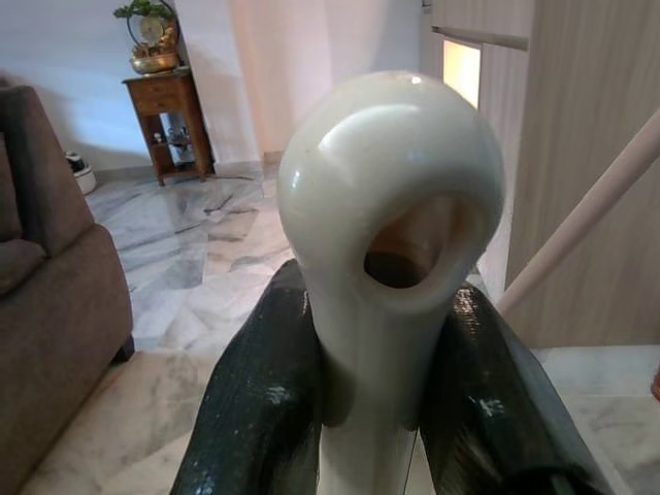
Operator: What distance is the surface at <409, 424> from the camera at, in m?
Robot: Close to 0.081 metres.
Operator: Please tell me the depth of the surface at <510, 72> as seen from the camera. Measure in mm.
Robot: About 960 millimetres.
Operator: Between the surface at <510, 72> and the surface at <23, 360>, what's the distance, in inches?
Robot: Looks like 48.6 inches.
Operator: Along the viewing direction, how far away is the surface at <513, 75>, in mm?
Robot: The camera is 953 millimetres from the surface at <513, 75>.
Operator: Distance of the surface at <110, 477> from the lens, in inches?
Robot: I'd say 38.1 inches.
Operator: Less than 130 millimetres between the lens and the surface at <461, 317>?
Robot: Yep.
